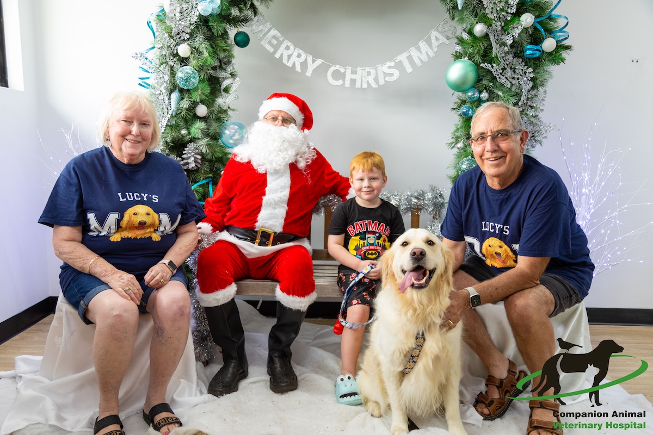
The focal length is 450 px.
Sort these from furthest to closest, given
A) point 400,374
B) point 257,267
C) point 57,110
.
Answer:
point 57,110 > point 257,267 > point 400,374

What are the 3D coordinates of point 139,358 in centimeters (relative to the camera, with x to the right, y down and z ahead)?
(-90, 68, 215)

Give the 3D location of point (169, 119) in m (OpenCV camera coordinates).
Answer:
(-0.96, -0.60, 2.73)

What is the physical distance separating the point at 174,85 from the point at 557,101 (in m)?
2.66

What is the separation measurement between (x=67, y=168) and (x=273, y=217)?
3.45ft

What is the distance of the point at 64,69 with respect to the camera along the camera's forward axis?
3.22m

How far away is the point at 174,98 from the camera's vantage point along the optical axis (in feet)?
8.82

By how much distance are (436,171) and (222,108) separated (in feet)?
5.37

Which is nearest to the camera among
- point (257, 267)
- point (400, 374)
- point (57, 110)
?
point (400, 374)

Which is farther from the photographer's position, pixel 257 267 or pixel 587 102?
pixel 587 102

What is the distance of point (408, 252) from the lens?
177 cm

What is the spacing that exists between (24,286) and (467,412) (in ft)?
9.60

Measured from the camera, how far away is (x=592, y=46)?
321 centimetres

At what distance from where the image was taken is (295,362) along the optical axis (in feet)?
8.84

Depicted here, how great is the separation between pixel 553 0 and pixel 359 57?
1.36 meters

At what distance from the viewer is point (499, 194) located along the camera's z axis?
213 cm

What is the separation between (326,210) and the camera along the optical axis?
296 cm

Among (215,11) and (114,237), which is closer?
(114,237)

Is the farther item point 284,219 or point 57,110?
point 57,110

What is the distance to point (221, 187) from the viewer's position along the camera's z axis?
2.68 m

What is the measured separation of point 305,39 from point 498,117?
1746 millimetres

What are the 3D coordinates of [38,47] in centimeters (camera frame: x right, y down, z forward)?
(-204, -121, 318)

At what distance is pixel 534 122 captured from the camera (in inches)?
105
